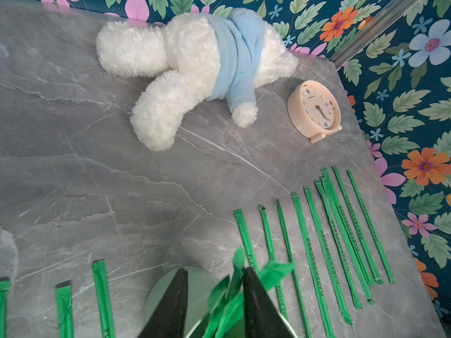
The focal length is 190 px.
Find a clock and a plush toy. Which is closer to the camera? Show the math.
Clock: pixel (312, 104), depth ≈ 42.9 cm
Plush toy: pixel (211, 57), depth ≈ 25.5 cm
Compare the depths: 25.5 < 42.9
Closer to the camera: plush toy
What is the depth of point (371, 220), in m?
0.43
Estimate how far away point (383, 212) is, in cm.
46.1
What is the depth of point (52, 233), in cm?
21.5
